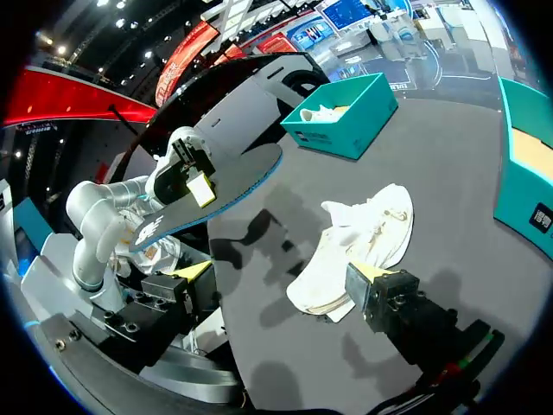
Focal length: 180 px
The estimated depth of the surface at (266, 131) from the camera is 266 cm.
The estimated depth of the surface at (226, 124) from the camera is 238 cm.
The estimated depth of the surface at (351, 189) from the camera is 45 cm.
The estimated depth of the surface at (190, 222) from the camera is 18 cm.
